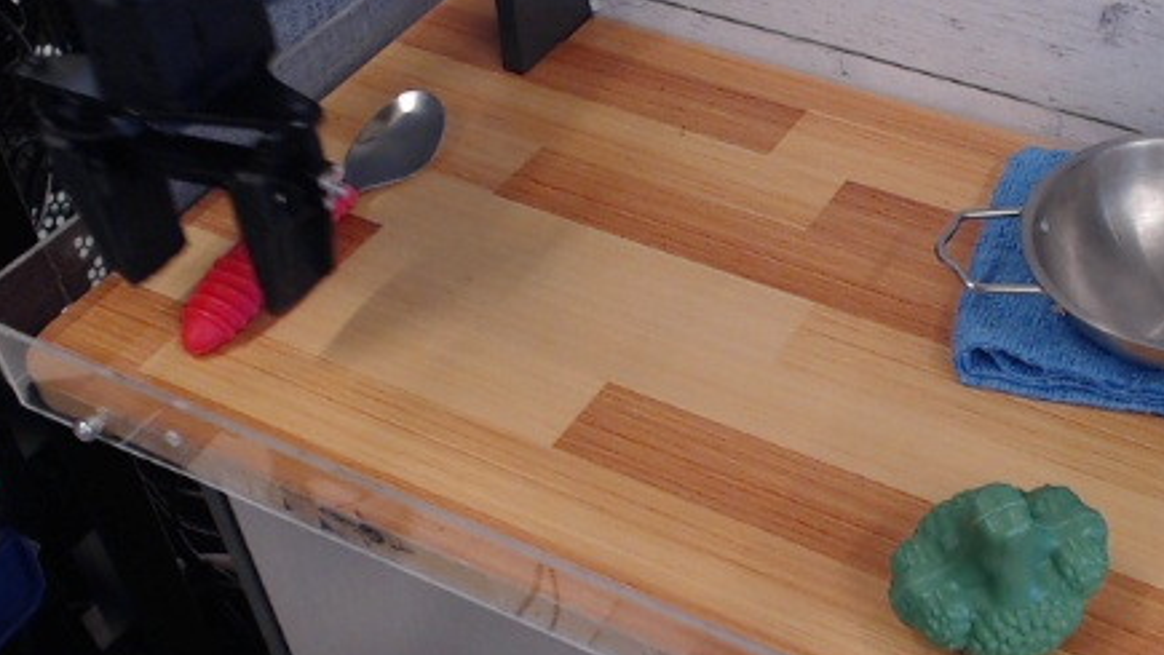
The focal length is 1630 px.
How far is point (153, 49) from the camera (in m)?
0.442
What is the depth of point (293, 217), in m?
0.466
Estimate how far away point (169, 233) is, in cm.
51.8
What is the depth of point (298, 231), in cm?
48.3
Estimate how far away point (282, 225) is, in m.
0.462
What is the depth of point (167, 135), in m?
0.480
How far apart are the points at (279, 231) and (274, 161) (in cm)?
2.0
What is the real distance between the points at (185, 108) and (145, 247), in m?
0.072
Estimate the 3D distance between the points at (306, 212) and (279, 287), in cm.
2.4
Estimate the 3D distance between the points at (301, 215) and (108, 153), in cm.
6.8
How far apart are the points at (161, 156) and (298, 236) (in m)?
0.045
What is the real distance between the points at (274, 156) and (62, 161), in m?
0.075
